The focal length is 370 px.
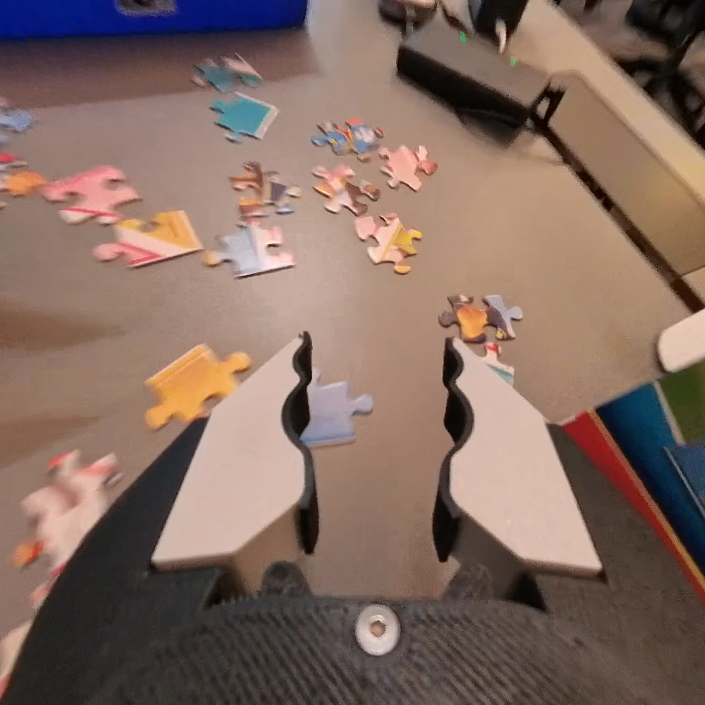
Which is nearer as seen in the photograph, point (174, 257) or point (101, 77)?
point (174, 257)

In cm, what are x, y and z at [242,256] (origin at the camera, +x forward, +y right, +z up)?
(23.8, -6.6, 5.8)

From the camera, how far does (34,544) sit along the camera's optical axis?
0.525 ft

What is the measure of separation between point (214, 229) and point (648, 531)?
255 mm

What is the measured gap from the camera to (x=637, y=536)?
2.39 inches

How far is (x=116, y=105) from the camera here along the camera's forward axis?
0.283 m

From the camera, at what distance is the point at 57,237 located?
0.751 ft

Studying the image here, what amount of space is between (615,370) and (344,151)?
9.89 inches

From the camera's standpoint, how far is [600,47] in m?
2.020

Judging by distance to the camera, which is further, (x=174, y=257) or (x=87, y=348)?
(x=174, y=257)

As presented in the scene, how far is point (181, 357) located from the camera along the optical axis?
20.4 cm

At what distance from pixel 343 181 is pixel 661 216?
0.280m

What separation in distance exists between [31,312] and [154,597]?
20.8 centimetres

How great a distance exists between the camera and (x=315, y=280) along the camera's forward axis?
0.238 metres

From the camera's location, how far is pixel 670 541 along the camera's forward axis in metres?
0.155

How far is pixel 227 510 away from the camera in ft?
0.230

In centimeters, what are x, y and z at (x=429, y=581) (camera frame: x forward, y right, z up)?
(16.8, 3.7, -10.8)

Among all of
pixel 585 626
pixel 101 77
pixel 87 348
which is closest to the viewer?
pixel 585 626

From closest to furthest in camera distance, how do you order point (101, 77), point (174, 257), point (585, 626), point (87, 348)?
point (585, 626) < point (87, 348) < point (174, 257) < point (101, 77)

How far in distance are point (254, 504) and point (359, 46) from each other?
43.1 cm

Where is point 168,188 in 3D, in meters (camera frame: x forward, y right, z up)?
(0.256, -0.117, 0.105)

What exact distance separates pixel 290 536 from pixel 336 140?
30.3 cm
